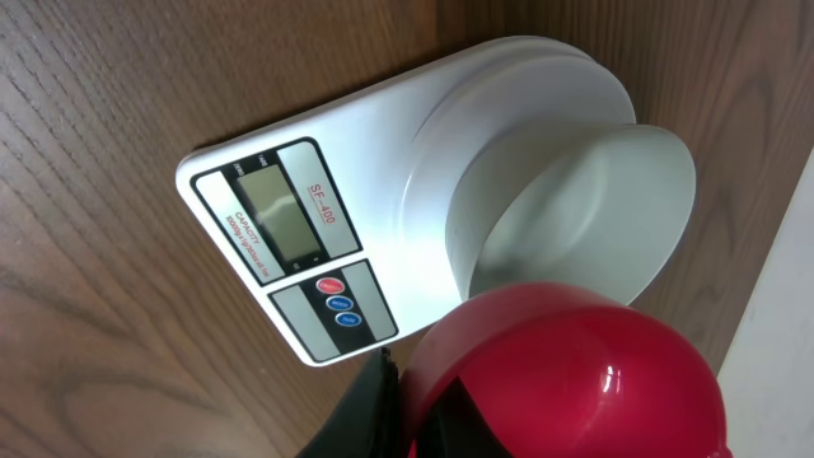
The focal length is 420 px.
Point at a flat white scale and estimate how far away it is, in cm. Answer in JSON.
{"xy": [380, 178], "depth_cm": 19.2}
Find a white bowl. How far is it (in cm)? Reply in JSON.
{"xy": [579, 191], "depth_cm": 22.0}
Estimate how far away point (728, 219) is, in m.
0.38
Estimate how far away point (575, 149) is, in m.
0.15
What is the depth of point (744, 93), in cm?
29.2
